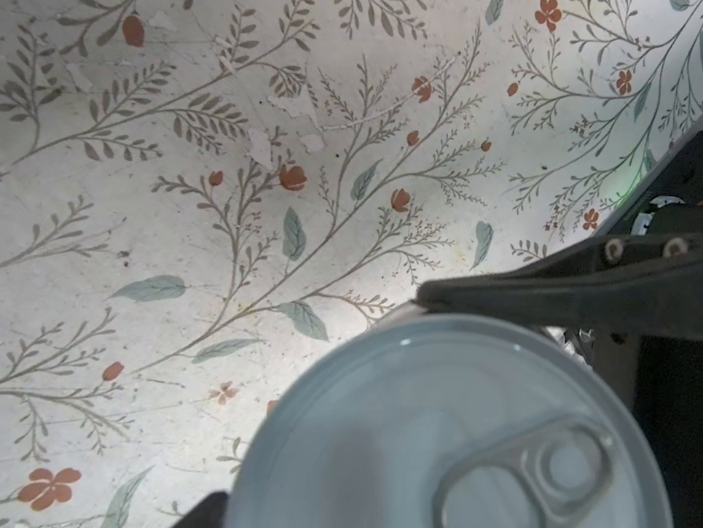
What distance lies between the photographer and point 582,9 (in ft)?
0.920

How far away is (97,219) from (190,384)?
78 millimetres

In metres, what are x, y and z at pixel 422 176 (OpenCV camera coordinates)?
(0.040, -0.045, 0.268)

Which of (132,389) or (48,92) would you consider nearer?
(48,92)

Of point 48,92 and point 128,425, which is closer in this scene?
point 48,92

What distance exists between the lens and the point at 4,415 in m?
0.234

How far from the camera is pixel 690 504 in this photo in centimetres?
11.3

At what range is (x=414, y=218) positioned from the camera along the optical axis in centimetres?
27.2

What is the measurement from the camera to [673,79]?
12.43 inches

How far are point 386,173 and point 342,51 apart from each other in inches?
2.36

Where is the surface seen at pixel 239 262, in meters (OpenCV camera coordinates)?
(-0.048, -0.001, 0.249)

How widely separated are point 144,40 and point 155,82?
0.015 m

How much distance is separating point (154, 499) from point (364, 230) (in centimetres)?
14.9

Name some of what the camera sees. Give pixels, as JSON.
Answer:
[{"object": "white pull-tab lid", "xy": [451, 497]}]

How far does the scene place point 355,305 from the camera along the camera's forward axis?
27.1cm

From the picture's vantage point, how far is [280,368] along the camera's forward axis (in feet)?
0.866

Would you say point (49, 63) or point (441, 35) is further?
point (441, 35)

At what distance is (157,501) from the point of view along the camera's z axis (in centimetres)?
25.9
